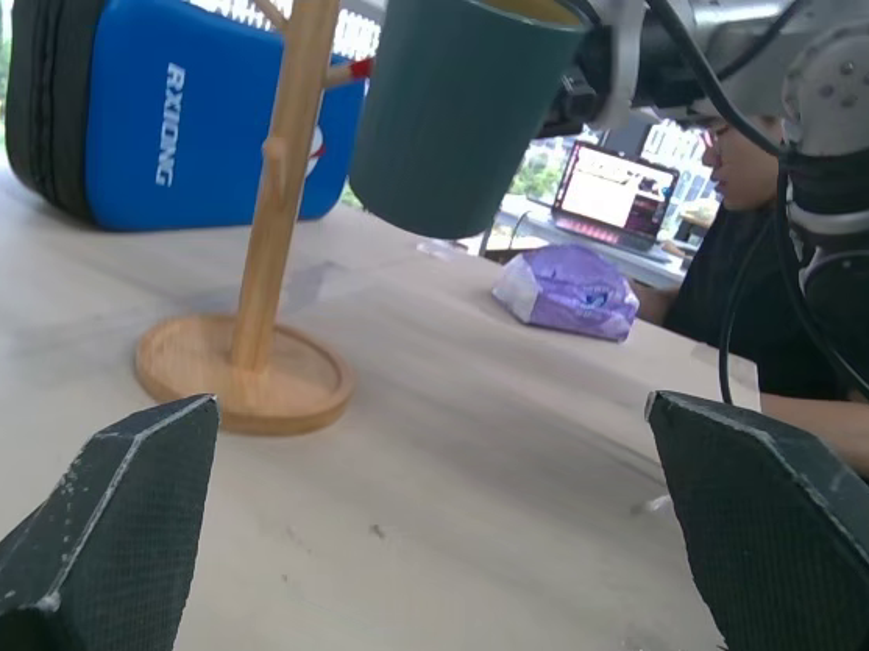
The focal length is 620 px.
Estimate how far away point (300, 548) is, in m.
0.23
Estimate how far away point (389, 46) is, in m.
0.27
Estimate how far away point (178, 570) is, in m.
0.08
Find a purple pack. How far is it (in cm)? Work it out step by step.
Location: (567, 292)
Opposite edges: (499, 274), (639, 302)
Apparent size = sqrt((639 - 499)^2 + (302 - 274)^2) = 143 px
Physical size: about 13.6 cm
Depth = focal length * physical size / apparent size = 620 * 13.6 / 143 = 59.0 cm
